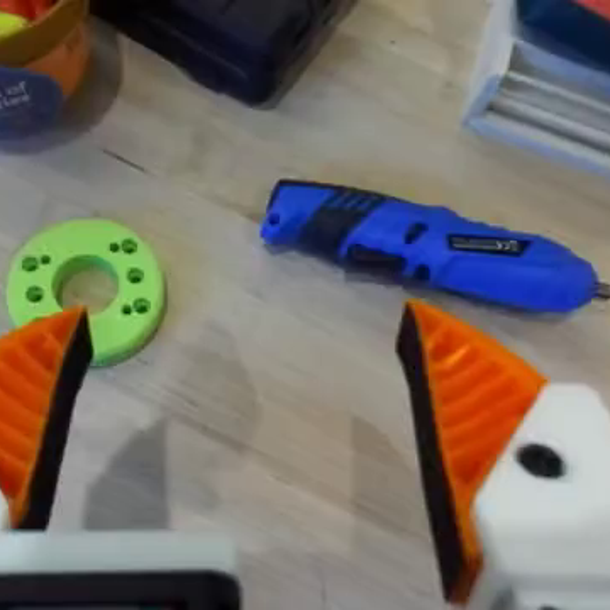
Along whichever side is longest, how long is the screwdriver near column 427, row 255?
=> 9.0 inches.
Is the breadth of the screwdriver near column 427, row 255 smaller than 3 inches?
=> Yes.
